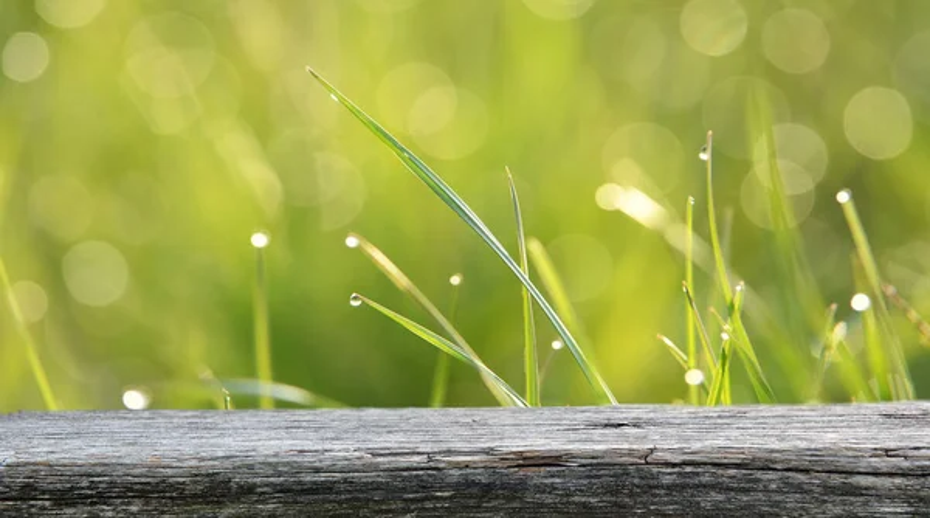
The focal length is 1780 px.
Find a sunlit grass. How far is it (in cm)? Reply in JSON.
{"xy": [475, 225], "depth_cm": 51.0}
